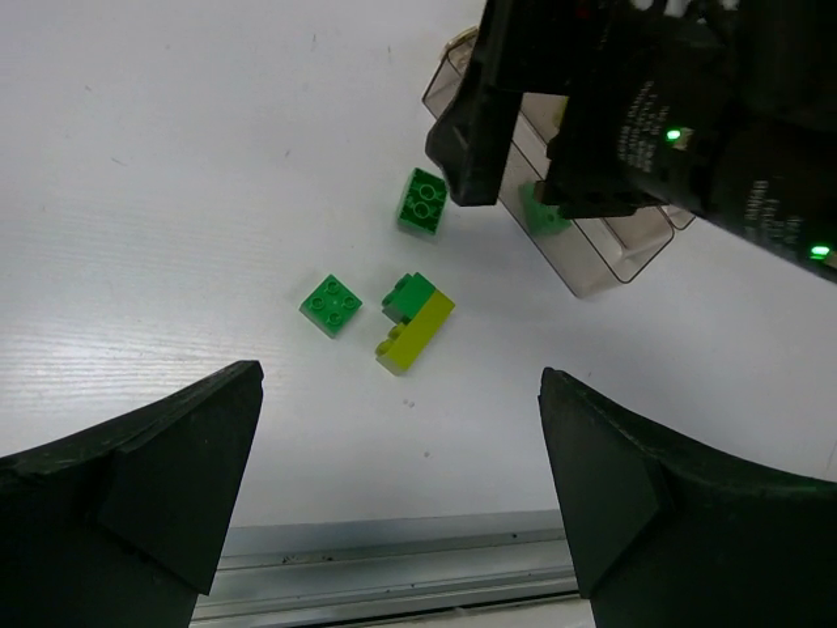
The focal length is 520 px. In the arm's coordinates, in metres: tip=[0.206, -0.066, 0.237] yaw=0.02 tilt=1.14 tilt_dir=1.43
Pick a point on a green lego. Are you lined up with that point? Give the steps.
Green lego: pixel (330, 308)
Spot straight below the gripper: (304, 410)
Gap right in the picture ≈ 0.012 m
Gap up in the picture ≈ 0.071 m
Picture right, in the arm's axes = (cos(yaw), sin(yaw)) = (cos(0.02), sin(0.02)) = (1.000, 0.020)
Picture up, in the arm's axes = (-sin(yaw), cos(yaw)) = (-0.020, 1.000)
Move = gap right * picture right + gap up * picture up = 0.012 * (1.000, 0.020) + 0.071 * (-0.020, 1.000) = (0.011, 0.071) m
Target = tip + move = (0.206, -0.066) + (0.011, 0.071) = (0.217, 0.005) m
Distance to move = sqrt(0.011^2 + 0.071^2) = 0.072 m
Lined up (within 0.02 m)? 0.072 >= 0.02, so no
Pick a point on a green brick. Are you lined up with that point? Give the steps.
Green brick: pixel (411, 293)
Spot straight below the gripper: (304, 410)
Gap right in the picture ≈ 0.068 m
Gap up in the picture ≈ 0.083 m
Picture right, in the arm's axes = (cos(yaw), sin(yaw)) = (cos(0.02), sin(0.02)) = (1.000, 0.020)
Picture up, in the arm's axes = (-sin(yaw), cos(yaw)) = (-0.020, 1.000)
Move = gap right * picture right + gap up * picture up = 0.068 * (1.000, 0.020) + 0.083 * (-0.020, 1.000) = (0.066, 0.084) m
Target = tip + move = (0.206, -0.066) + (0.066, 0.084) = (0.272, 0.018) m
Distance to move = sqrt(0.066^2 + 0.084^2) = 0.107 m
Lined up (within 0.02 m)? 0.107 >= 0.02, so no
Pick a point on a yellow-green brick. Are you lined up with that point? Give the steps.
Yellow-green brick: pixel (408, 339)
Spot straight below the gripper: (304, 410)
Gap right in the picture ≈ 0.067 m
Gap up in the picture ≈ 0.050 m
Picture right, in the arm's axes = (cos(yaw), sin(yaw)) = (cos(0.02), sin(0.02)) = (1.000, 0.020)
Picture up, in the arm's axes = (-sin(yaw), cos(yaw)) = (-0.020, 1.000)
Move = gap right * picture right + gap up * picture up = 0.067 * (1.000, 0.020) + 0.050 * (-0.020, 1.000) = (0.066, 0.051) m
Target = tip + move = (0.206, -0.066) + (0.066, 0.051) = (0.272, -0.015) m
Distance to move = sqrt(0.066^2 + 0.051^2) = 0.083 m
Lined up (within 0.02 m)? 0.083 >= 0.02, so no
